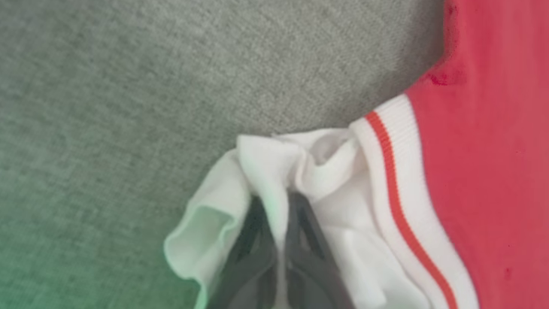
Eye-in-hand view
The camera is separated from the spot at pixel (121, 292) by 90 mm.
The camera's distance to the spot at pixel (527, 44) comes out to 140 mm.
Of the spot at pixel (171, 75) and the spot at pixel (392, 92), the more distant from the viewpoint is the spot at pixel (392, 92).
In this image, the depth of the spot at pixel (192, 186) is roughly 94 mm.
In terms of distance to the camera, between the spot at pixel (365, 109) and the spot at pixel (102, 65) the larger belongs to the spot at pixel (365, 109).
